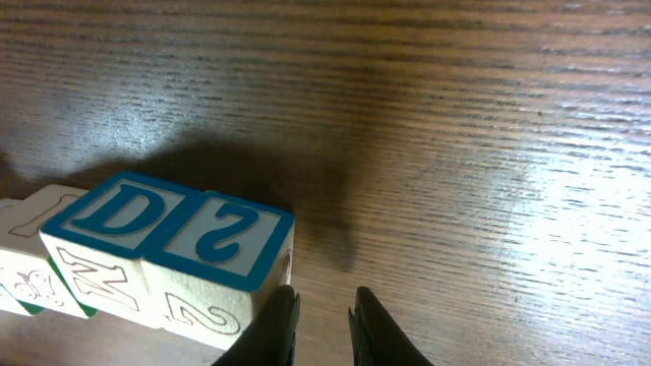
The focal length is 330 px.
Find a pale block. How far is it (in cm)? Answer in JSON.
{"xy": [216, 269], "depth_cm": 7.7}
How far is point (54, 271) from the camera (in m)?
0.10
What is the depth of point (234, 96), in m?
0.08
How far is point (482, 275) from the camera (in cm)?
9.1
